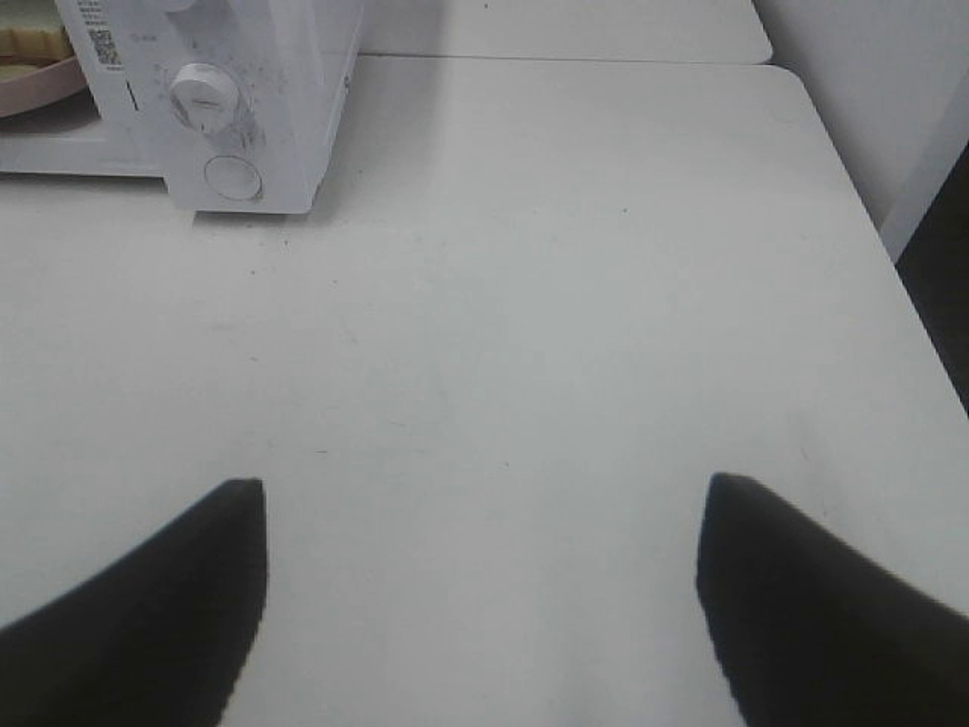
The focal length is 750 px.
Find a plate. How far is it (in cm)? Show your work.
Pixel: (31, 85)
Edges: (34, 71), (45, 107)
Size in the image = sqrt((45 - 34)^2 + (107 - 71)^2) = 38 px
Real size ≈ 2.4 cm
Distance from the camera = focal length * real size / size in the image = 750 * 2.4 / 38 = 47.4 cm
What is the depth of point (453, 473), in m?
0.40
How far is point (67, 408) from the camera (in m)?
0.43
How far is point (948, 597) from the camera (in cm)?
35.8
